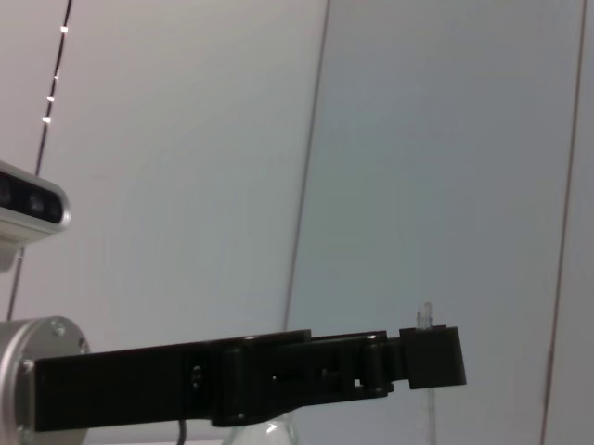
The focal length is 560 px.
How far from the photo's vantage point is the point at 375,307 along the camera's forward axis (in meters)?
0.680

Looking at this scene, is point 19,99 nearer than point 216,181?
Yes

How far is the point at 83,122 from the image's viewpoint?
0.698 meters

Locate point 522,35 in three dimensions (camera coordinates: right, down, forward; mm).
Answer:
(227, -195, 587)

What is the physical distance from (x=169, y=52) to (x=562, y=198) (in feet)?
1.700

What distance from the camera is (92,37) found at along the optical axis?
0.704 metres

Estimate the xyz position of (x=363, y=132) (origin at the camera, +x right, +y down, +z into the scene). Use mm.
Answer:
(82, -125, 763)

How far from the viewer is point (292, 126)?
843 millimetres

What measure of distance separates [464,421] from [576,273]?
0.587 ft

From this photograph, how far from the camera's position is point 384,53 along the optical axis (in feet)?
2.490

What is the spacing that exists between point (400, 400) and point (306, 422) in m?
0.174

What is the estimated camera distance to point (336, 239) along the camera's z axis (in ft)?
2.512

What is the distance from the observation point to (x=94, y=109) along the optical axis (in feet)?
2.308

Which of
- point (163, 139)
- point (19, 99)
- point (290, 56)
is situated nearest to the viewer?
point (19, 99)

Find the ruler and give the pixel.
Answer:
(424, 318)

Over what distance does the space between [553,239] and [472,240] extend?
86mm

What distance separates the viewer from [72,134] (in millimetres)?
692

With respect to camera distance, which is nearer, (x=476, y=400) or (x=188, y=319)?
(x=476, y=400)
